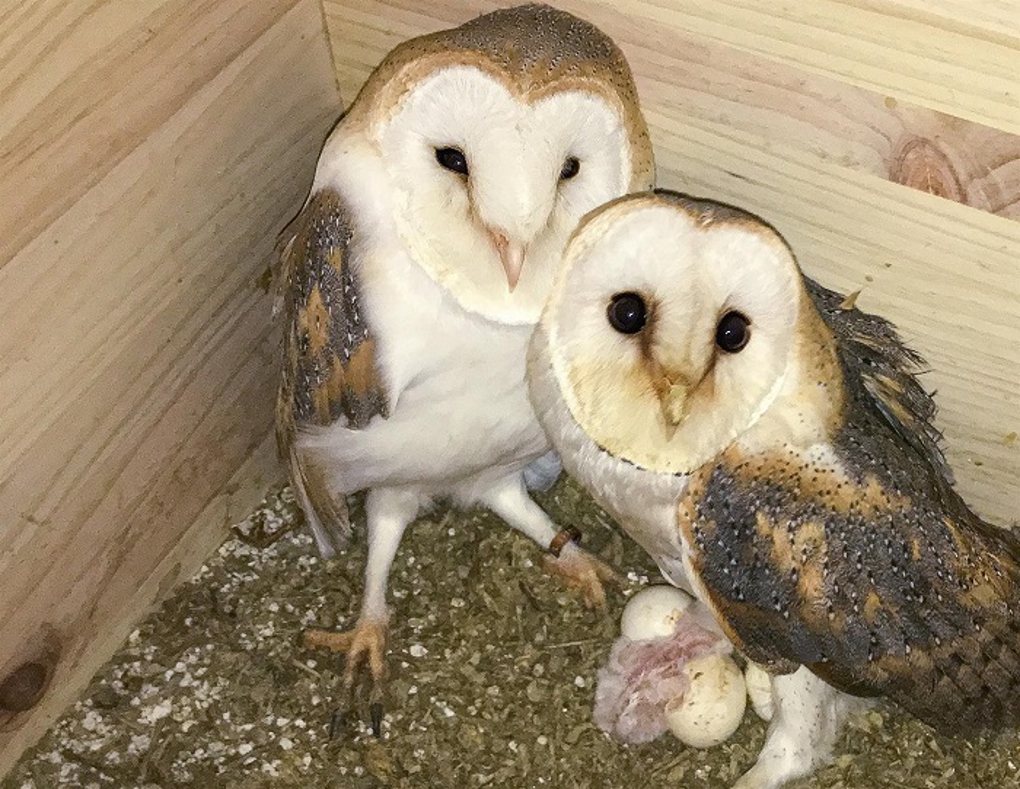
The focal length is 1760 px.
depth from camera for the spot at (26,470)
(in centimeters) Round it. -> 56 centimetres
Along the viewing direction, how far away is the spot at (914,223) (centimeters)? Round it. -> 54 centimetres
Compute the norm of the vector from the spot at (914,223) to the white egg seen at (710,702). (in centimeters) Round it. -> 18 centimetres
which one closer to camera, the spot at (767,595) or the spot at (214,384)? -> the spot at (767,595)
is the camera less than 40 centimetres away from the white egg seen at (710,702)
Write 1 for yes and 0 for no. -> 0
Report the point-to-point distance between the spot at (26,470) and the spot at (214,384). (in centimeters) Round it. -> 9 centimetres
